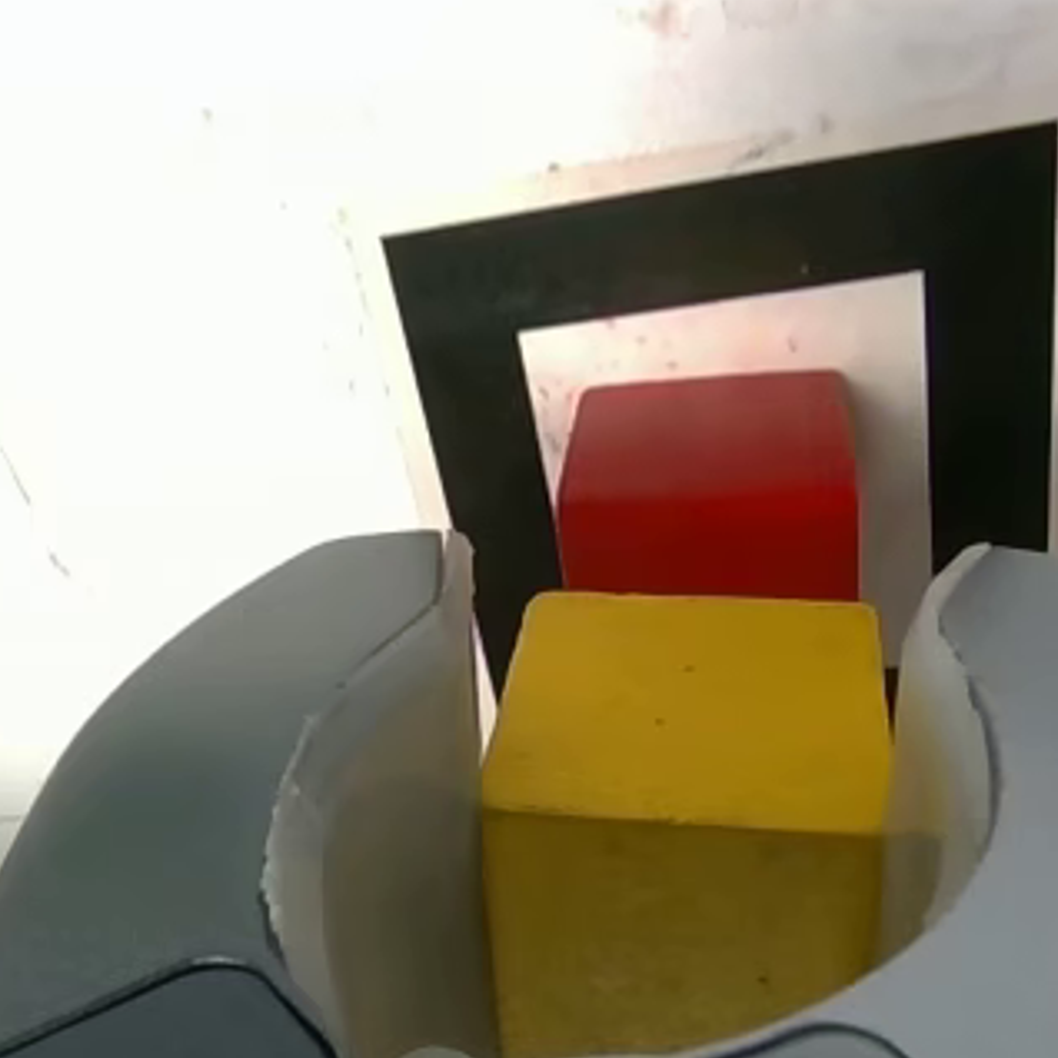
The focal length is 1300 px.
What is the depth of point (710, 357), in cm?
20.3
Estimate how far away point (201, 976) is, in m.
0.074
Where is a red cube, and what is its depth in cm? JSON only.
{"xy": [706, 484], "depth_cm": 17.6}
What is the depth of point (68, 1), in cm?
18.8
